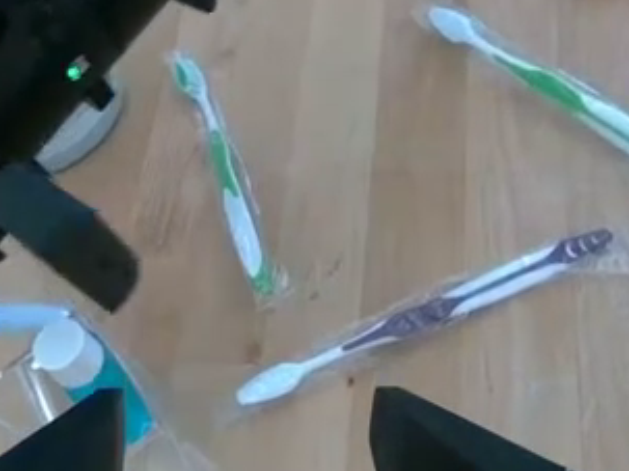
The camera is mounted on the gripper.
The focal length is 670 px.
### From the camera's point of view, which is nearer: the spot at pixel 515,391 or the spot at pixel 277,274?
the spot at pixel 515,391

### Compared with the spot at pixel 198,3, is the spot at pixel 542,28 farther from the camera?
yes

### Estimate the true distance between the spot at pixel 515,391 and the spot at pixel 198,3. No need to be exact.
0.22 m

### How far is the spot at pixel 592,200 from me, looking through this camera? No need to be exact.
0.35 m

### In the actual world, the spot at pixel 592,200 is how far from the spot at pixel 277,274? No need to be exact.
0.15 m

### Now find how far the spot at pixel 5,108 is from the spot at pixel 542,28. No need to be exact.
0.31 m

### Nearer to camera: the spot at pixel 142,152, or the spot at pixel 5,108?
the spot at pixel 5,108

